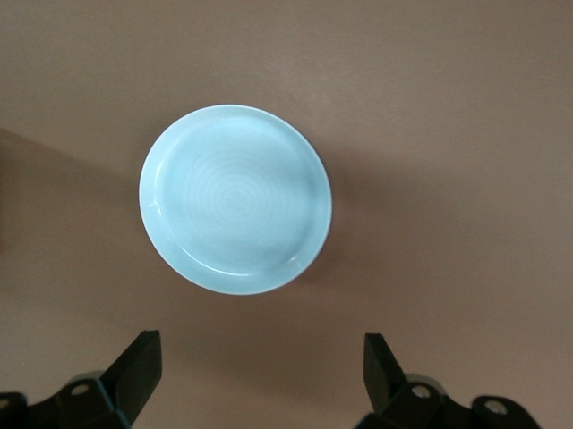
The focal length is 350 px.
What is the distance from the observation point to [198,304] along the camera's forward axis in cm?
37.8

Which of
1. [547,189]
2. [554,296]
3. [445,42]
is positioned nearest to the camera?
[445,42]

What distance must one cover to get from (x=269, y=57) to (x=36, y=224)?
30.5cm

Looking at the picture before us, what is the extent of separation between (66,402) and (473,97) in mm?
340

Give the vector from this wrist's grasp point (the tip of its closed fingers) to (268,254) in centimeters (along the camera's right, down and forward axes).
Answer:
(-1.0, -2.1, 18.9)

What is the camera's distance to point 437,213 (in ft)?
1.077

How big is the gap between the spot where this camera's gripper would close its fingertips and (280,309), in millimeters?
211

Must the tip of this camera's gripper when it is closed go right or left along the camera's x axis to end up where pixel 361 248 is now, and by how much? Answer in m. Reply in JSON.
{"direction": "right", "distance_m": 0.083}

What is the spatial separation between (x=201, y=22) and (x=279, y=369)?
1.187ft

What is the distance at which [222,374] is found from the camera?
39.9cm

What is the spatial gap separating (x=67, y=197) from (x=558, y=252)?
49.2 centimetres

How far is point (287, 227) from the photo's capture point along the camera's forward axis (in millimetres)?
344

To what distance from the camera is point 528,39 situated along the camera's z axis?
284 millimetres

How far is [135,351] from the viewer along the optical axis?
12.9 cm

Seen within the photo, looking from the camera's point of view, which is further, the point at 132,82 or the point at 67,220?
the point at 67,220

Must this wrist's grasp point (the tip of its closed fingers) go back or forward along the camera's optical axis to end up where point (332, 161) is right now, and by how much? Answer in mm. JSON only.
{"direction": "forward", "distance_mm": 161}

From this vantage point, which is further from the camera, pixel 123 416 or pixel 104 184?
pixel 104 184

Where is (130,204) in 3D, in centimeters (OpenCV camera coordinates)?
(-16.3, -1.2, 35.5)

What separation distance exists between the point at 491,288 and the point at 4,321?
1.795ft

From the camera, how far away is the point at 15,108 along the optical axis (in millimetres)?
339

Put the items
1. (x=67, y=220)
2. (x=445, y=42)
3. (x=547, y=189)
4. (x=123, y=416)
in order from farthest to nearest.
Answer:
1. (x=67, y=220)
2. (x=547, y=189)
3. (x=445, y=42)
4. (x=123, y=416)

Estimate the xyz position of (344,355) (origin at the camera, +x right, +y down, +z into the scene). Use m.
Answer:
(0.061, 0.153, 0.377)

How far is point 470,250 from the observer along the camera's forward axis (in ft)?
1.097

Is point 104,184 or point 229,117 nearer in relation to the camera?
point 229,117

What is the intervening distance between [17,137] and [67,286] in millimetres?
167

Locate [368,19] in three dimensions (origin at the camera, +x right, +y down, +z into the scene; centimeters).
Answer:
(6.7, -16.7, 29.1)

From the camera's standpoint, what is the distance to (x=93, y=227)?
36.6 centimetres
